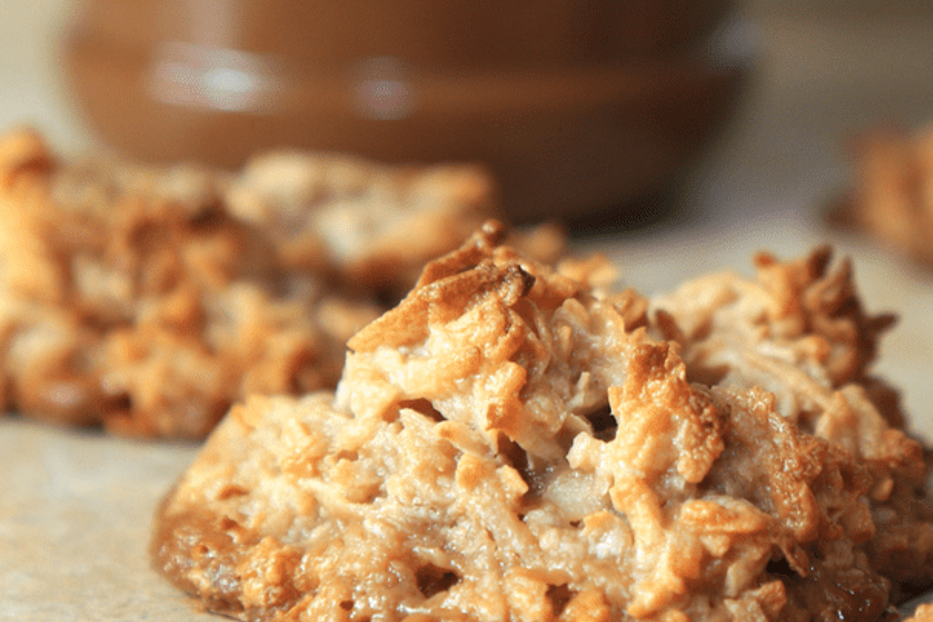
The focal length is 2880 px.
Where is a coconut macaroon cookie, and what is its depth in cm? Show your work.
Pixel: (571, 488)
Edges: (160, 525), (924, 462)
Apparent size = sqrt((924 - 160)^2 + (525 - 462)^2) = 767 px
Physical size: about 5.0 cm
Depth = focal length * physical size / apparent size = 2880 * 5.0 / 767 = 18.8 cm
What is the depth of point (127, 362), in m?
0.228
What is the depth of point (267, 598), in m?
0.188
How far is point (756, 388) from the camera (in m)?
0.193
